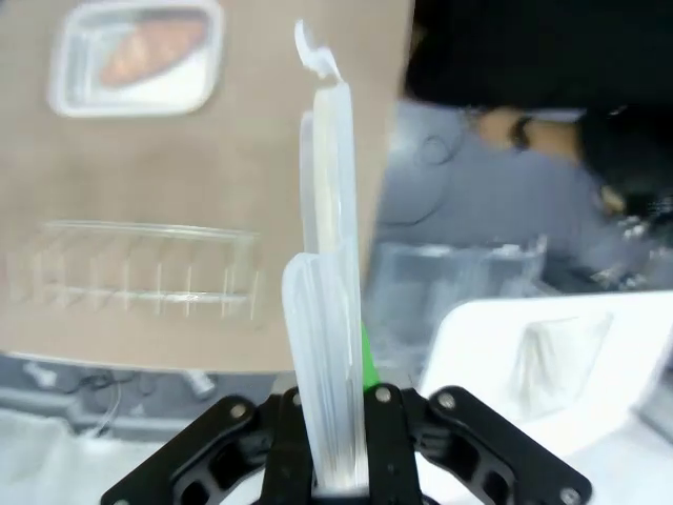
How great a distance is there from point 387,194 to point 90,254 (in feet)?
3.873

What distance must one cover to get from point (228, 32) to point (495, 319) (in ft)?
2.100

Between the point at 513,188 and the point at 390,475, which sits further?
the point at 513,188

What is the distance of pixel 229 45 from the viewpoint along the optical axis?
0.407 meters

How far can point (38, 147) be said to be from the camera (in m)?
0.376

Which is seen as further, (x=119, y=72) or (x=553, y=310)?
(x=553, y=310)

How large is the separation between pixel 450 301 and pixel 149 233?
1418 mm

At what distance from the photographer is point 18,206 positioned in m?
0.389

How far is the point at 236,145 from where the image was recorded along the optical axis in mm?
453

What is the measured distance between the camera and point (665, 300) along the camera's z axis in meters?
0.892

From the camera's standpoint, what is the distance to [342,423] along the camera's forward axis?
0.293 feet

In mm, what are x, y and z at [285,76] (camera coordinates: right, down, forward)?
(-63, -231, 439)

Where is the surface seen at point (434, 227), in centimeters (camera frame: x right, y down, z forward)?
(41.4, -14.0, 156.8)

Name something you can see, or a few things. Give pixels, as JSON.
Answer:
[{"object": "clear lid", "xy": [329, 285]}]

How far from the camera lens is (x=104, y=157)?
410 millimetres

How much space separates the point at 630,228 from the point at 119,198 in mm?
2675

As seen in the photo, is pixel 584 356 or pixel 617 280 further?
pixel 617 280

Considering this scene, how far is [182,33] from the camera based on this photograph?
0.373 meters
